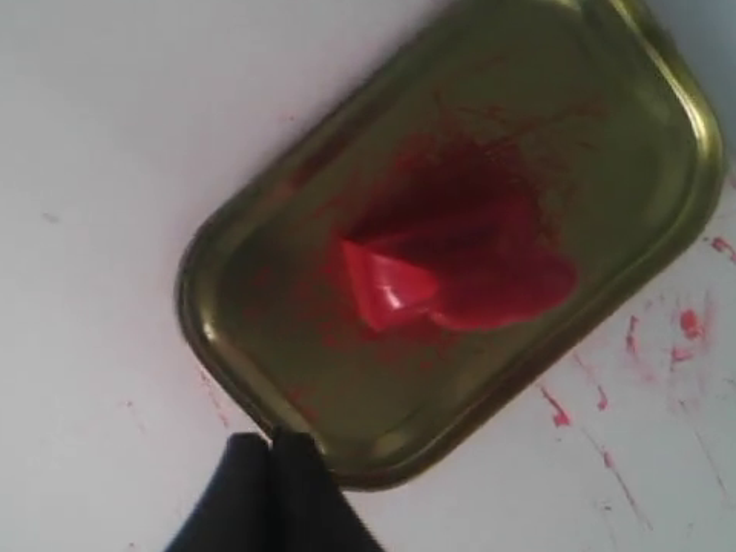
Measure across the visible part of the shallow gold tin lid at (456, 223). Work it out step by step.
Actual span: about 14.0 cm
Edges: (245, 408), (668, 39)
Apparent span = sqrt((668 - 245)^2 + (408 - 39)^2) = 561 px
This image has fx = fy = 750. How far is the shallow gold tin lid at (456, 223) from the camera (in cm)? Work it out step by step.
Distance from the camera = focal length * actual span / apparent span = 750 * 14.0 / 561 = 18.7 cm
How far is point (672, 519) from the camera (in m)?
0.213
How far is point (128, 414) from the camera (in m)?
0.197
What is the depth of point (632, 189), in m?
0.195
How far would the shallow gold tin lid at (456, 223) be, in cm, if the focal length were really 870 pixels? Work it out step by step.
Distance from the camera = focal length * actual span / apparent span = 870 * 14.0 / 561 = 21.7 cm
